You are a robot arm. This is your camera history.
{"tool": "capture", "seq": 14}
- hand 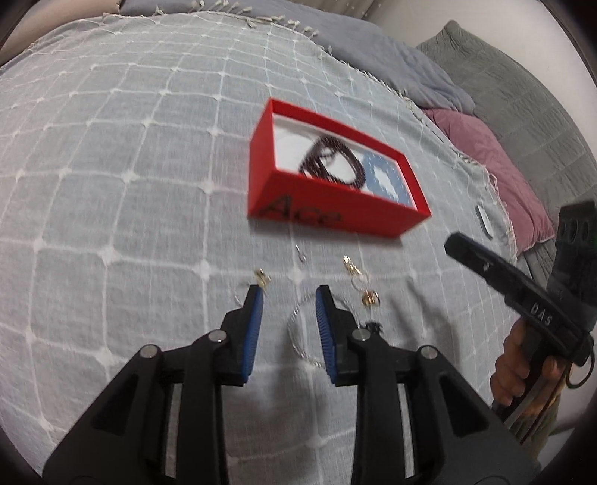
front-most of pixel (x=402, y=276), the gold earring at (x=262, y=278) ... The gold earring at (x=262, y=278)
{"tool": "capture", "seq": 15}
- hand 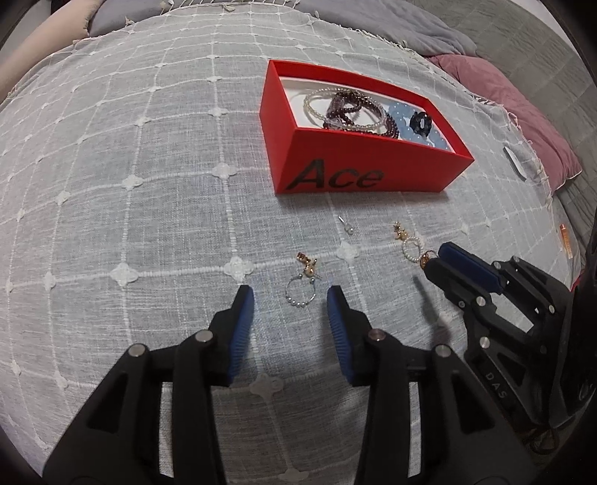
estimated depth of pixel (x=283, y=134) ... 12 cm
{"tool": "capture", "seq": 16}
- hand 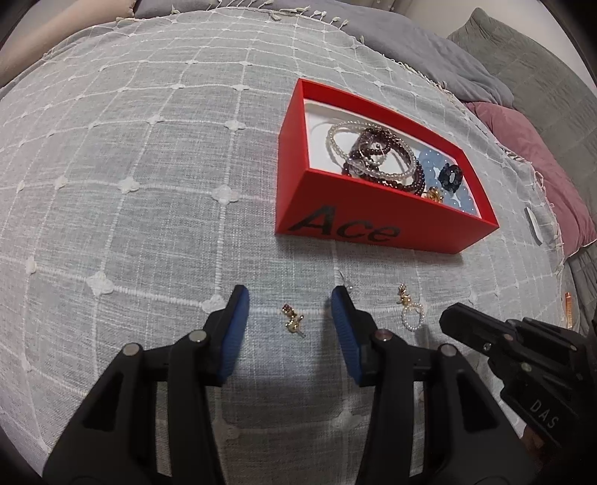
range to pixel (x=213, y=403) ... 9 cm
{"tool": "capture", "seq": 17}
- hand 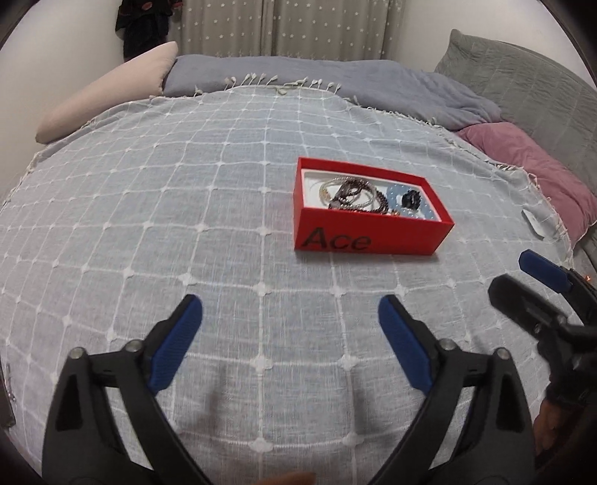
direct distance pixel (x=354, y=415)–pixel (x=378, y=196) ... 23 cm
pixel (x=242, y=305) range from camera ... 19 cm
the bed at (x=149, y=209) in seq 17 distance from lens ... 26 cm
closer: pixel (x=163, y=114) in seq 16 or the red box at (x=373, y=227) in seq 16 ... The red box at (x=373, y=227) in seq 16
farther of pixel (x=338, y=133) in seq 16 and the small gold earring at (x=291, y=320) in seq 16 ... Pixel (x=338, y=133) in seq 16
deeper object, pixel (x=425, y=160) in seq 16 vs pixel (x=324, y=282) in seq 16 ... Pixel (x=425, y=160) in seq 16
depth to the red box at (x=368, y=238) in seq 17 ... 22 cm
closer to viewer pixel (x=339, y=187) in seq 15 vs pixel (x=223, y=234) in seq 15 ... Pixel (x=223, y=234) in seq 15
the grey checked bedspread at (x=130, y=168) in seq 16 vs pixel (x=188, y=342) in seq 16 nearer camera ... Pixel (x=188, y=342) in seq 16
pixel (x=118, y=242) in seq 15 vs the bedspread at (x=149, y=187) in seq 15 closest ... Pixel (x=118, y=242) in seq 15
